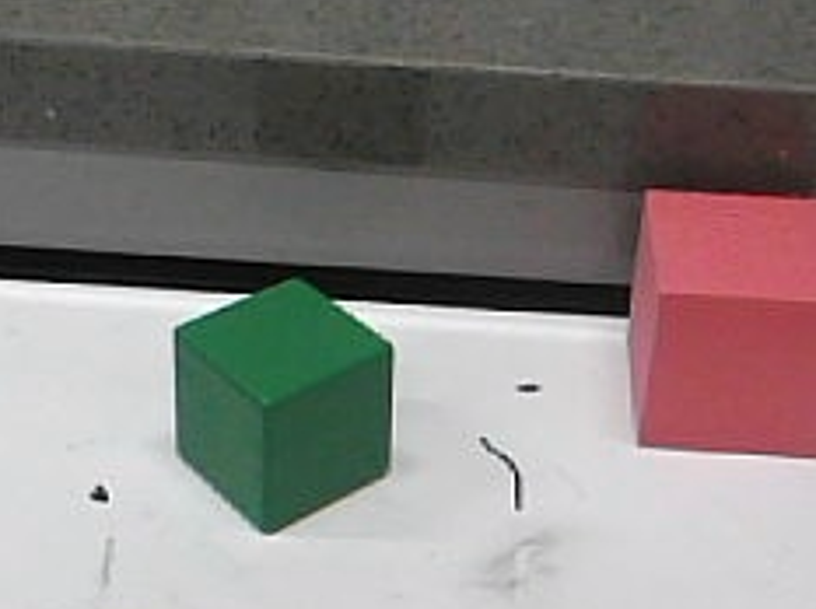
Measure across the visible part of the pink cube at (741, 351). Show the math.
Physical size ≈ 8.0 cm
Edges: (735, 448), (751, 196)
Apparent size = √((751 - 735)² + (448 - 196)²) = 253 px
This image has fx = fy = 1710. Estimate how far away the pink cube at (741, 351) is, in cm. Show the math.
Depth = focal length · physical size / apparent size = 1710 · 8.0 / 253 = 54.1 cm
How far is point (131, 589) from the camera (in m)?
0.48
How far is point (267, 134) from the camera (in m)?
0.57
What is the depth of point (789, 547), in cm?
50.3
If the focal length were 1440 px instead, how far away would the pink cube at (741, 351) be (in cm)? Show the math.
Depth = focal length · physical size / apparent size = 1440 · 8.0 / 253 = 45.5 cm
